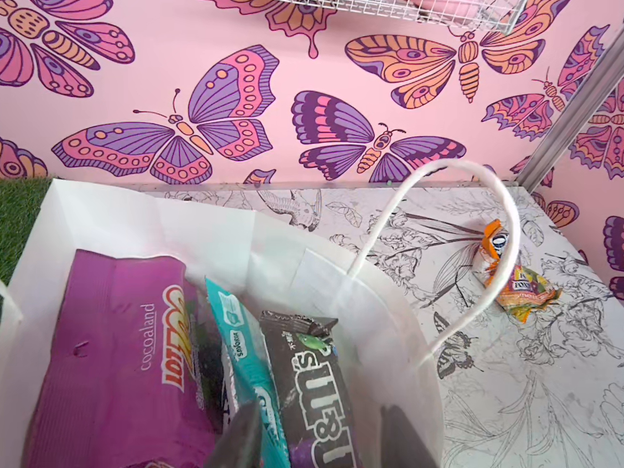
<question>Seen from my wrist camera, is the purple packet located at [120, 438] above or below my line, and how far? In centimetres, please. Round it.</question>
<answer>down by 7</answer>
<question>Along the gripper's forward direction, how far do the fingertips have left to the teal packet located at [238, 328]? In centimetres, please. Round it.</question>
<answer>12</answer>
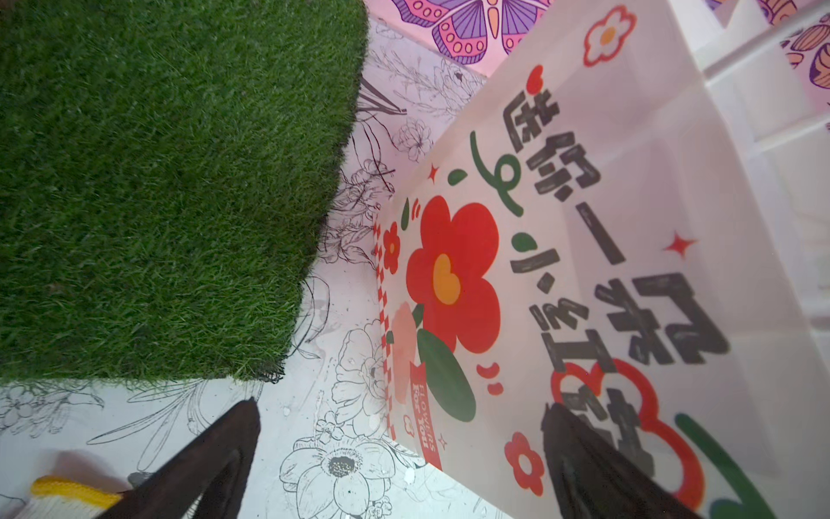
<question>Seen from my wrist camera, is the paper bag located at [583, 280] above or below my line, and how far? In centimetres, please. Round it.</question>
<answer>up by 3</answer>
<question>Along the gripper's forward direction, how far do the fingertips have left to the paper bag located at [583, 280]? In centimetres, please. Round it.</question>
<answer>3</answer>
